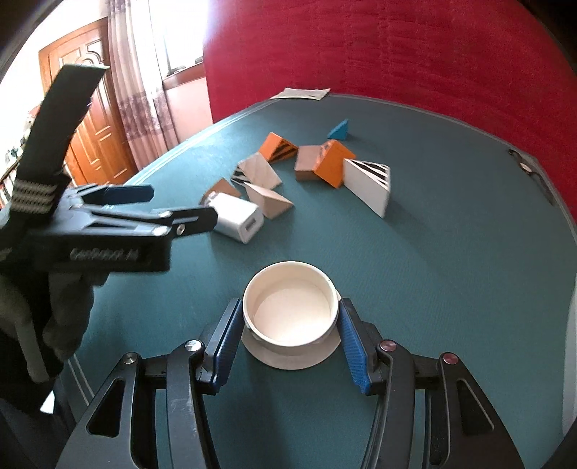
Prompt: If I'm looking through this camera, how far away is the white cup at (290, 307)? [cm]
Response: Around 11.8 cm

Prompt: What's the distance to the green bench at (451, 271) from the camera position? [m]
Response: Around 0.133 m

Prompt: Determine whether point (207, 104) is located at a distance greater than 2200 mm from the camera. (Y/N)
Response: N

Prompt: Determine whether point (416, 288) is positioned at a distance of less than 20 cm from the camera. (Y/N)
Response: Y

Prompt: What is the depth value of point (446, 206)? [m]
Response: Around 0.178 m

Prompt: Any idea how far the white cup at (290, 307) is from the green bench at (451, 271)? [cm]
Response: Around 12.1 cm

